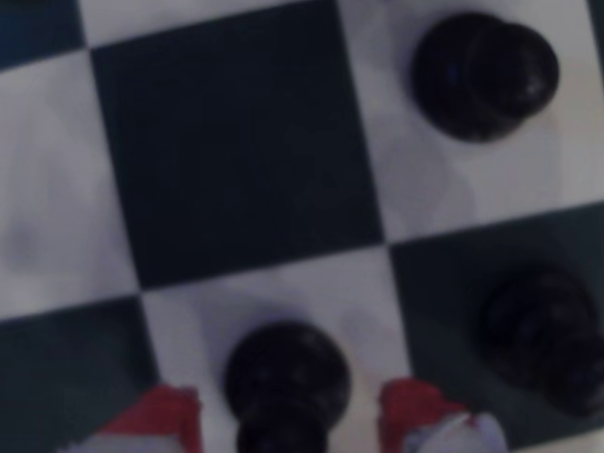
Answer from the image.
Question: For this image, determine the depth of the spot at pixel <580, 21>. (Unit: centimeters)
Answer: Around 12.2 centimeters.

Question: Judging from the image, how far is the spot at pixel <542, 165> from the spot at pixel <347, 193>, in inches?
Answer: It's about 1.2 inches.

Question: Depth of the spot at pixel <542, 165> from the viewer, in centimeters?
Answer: Roughly 12.5 centimeters from the viewpoint.

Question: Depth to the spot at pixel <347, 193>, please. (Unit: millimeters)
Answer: It's 126 millimeters away.

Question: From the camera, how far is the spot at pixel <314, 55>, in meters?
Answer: It's 0.123 meters away.

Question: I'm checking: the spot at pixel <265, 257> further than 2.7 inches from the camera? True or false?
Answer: True

